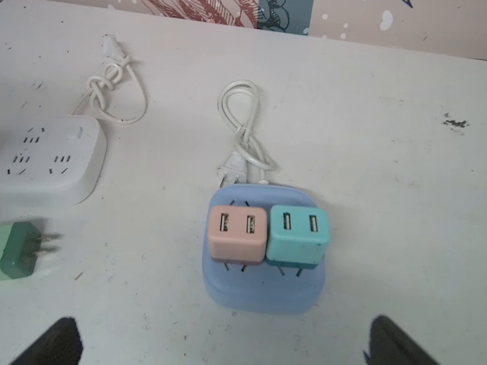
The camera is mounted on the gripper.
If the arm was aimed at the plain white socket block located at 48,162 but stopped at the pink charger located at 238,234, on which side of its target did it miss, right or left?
right
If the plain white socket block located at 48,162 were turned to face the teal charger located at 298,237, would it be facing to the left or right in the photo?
right
